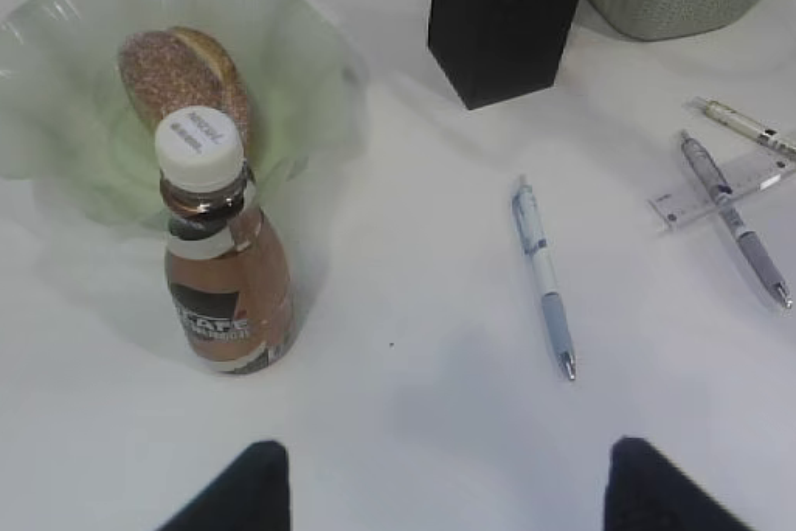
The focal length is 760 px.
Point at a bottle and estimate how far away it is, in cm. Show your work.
Pixel: (224, 264)
Endpoints: (167, 257), (268, 223)
Apparent span = √((268 − 167)² + (257 − 223)²) = 107 px
True span ≈ 4.7 cm
Distance = focal length × true span ÷ apparent span = 760 × 4.7 ÷ 107 = 33.4 cm
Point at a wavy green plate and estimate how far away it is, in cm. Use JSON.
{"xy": [58, 120], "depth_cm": 47.7}
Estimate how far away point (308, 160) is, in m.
0.503
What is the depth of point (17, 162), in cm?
42.3
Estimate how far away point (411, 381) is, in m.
0.430
